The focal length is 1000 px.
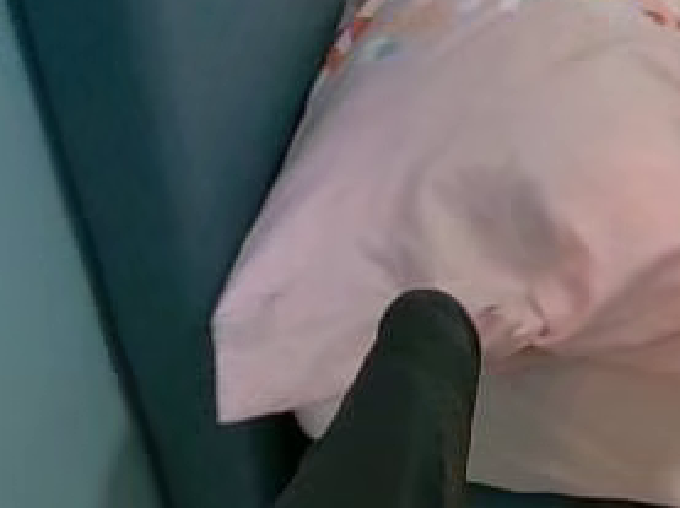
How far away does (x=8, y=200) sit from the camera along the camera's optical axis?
1.999ft

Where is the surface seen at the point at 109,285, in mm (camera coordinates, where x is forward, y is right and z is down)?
(711, -153, 21)

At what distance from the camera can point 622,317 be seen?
54.9 cm

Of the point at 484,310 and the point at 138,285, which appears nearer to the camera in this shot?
the point at 484,310

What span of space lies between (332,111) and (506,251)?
0.179 meters

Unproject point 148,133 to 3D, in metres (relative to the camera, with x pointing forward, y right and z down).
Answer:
(0.611, -0.111, -0.072)

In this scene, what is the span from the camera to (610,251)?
0.545 m

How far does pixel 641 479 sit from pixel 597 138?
280mm

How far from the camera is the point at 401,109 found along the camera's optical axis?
0.640 m

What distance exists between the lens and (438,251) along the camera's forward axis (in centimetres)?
57.7

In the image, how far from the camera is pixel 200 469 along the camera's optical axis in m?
0.812

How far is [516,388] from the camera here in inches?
27.08

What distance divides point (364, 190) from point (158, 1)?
0.160 meters

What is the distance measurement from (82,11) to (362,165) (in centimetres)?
18.1

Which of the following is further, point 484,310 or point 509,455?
point 509,455

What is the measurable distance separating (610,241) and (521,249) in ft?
0.167

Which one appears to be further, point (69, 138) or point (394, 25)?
point (394, 25)

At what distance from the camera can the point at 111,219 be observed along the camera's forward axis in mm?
668

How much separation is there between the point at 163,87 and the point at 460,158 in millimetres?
178

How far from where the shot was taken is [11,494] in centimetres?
66.0

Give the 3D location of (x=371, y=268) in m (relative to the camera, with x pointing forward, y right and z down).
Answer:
(0.588, 0.020, 0.009)
